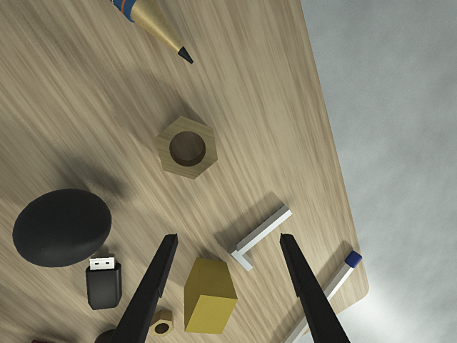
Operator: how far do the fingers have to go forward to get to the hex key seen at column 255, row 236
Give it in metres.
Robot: 0.019 meters.
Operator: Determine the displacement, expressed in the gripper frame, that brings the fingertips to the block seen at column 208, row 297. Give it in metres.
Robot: Left: 0.012 meters, down: 0.031 meters and back: 0.018 meters.
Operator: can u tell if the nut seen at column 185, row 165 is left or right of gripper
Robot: Left.
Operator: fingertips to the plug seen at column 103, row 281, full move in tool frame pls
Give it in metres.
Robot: Left: 0.083 meters, down: 0.031 meters and back: 0.007 meters.
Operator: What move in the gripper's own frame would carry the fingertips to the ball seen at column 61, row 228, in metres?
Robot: Left: 0.075 meters, up: 0.030 meters and back: 0.026 meters.
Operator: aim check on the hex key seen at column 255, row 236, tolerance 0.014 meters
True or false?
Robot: False.
